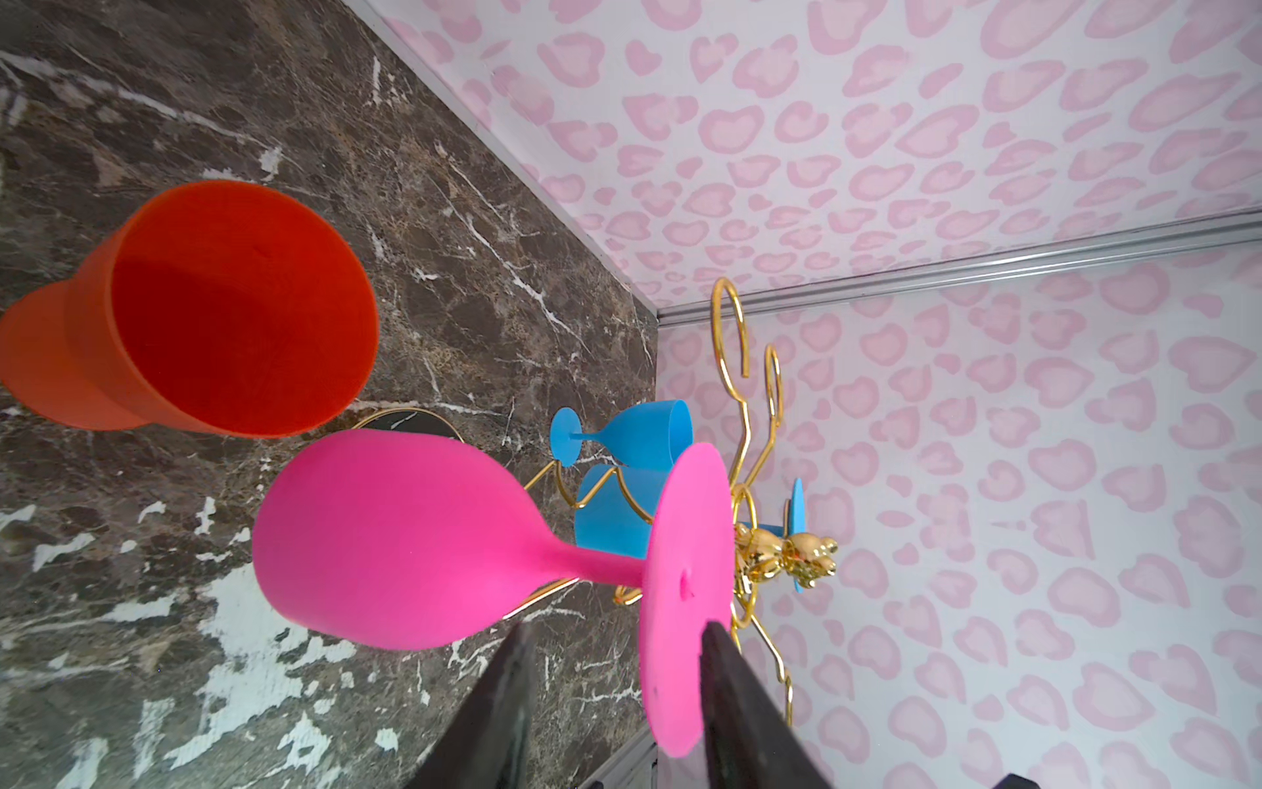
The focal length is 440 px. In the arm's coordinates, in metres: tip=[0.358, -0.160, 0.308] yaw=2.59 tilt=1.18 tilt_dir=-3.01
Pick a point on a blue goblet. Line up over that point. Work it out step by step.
Blue goblet: pixel (646, 436)
Spot straight below the gripper: (105, 545)
Offset right in the image ≈ 0.379 m
Offset up in the image ≈ 0.070 m
Image right, in the arm's axes = (cos(yaw), sin(yaw)) = (cos(2.59), sin(2.59)) = (-0.852, 0.524)
Image up, in the arm's axes = (-sin(yaw), cos(yaw)) = (-0.524, -0.852)
Move = offset right × image right + offset up × image up = 0.379 × (-0.852, 0.524) + 0.070 × (-0.524, -0.852) = (-0.360, 0.139) m
Goal = tip + move = (0.358, -0.160) + (-0.360, 0.139) = (-0.002, -0.021) m
Length of the move = √((-0.360)² + 0.139²) = 0.386 m
Lined up to begin with (within 0.02 m)? 0.386 ≥ 0.02, so no
